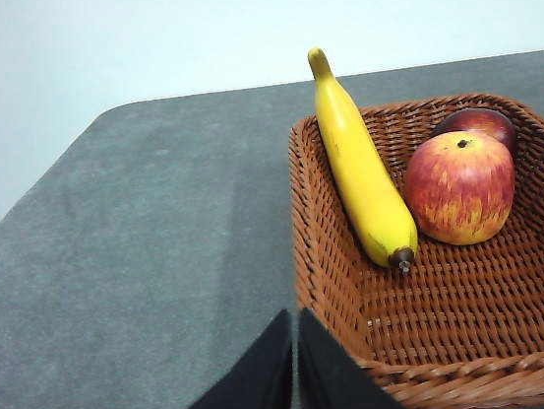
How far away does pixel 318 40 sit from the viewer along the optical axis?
0.677 m

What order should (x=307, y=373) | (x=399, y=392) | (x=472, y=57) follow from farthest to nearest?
(x=472, y=57) → (x=399, y=392) → (x=307, y=373)

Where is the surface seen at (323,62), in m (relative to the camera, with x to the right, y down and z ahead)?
(0.040, -0.111, 0.352)

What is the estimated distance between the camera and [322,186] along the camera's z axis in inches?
12.89

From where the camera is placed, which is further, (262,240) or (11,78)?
(11,78)

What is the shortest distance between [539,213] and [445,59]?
0.462m

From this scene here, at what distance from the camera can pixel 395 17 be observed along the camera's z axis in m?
0.661

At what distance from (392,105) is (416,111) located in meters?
0.021

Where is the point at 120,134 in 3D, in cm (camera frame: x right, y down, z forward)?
(-20.4, -9.4, 62.1)

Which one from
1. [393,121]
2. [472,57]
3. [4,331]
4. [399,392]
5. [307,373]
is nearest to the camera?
[307,373]

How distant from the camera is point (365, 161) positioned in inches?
12.90

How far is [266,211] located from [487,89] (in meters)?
0.373

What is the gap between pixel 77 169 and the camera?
1.738ft

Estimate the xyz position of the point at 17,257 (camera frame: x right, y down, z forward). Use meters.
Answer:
(-0.212, 0.045, 0.386)

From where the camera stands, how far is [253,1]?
650 millimetres

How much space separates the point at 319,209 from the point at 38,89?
60.4 cm

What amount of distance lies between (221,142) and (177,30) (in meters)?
0.234

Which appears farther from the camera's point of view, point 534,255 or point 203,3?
point 203,3

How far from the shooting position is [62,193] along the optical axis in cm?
47.9

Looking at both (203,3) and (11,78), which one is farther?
(11,78)

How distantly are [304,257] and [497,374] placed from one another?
10.4 cm

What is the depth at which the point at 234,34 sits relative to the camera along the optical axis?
26.49 inches

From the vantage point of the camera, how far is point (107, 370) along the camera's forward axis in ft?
0.883
